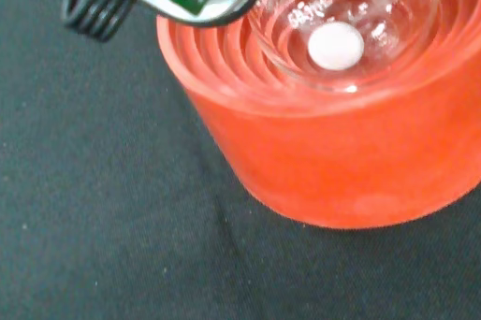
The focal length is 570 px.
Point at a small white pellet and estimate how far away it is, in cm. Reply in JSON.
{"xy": [336, 47], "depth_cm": 14.4}
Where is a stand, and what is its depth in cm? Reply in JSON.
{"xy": [374, 164], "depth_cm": 13.2}
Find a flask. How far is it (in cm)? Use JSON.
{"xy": [348, 14], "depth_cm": 14.6}
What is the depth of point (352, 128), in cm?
12.1
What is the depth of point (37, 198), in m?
0.196
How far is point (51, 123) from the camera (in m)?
0.215
